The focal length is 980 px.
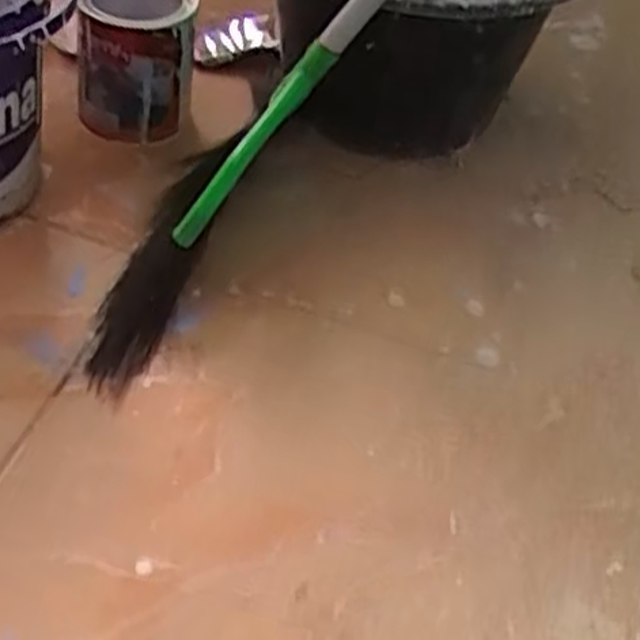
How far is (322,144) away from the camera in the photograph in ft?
2.98

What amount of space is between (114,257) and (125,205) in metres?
0.08

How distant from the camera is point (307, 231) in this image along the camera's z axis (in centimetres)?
80.8

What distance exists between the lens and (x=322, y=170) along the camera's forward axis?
0.86 m

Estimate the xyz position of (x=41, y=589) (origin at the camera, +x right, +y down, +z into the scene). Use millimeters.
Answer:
(-159, 153, 557)

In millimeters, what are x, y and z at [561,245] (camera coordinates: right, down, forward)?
(204, -64, 842)

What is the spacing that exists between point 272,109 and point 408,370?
219mm

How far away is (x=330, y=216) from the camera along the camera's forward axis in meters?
0.82

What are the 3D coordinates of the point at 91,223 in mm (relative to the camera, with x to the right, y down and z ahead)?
(-192, -81, 809)

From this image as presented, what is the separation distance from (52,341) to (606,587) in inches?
15.67

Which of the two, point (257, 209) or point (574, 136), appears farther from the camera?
point (574, 136)

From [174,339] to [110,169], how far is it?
0.24 metres

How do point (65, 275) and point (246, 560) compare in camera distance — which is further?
point (65, 275)

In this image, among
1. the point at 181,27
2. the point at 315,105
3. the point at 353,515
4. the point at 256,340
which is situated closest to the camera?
the point at 353,515

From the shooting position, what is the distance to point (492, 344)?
74.4 cm

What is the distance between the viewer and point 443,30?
30.54 inches

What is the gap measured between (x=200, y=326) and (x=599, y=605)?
0.32 metres

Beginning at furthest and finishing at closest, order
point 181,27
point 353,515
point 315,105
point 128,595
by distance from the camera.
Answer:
1. point 315,105
2. point 181,27
3. point 353,515
4. point 128,595

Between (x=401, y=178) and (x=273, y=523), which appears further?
(x=401, y=178)

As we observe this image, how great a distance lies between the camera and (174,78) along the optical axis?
82.1 centimetres

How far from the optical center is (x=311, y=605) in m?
0.57

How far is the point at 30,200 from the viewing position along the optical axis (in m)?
0.78

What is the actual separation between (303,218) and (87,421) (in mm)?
269
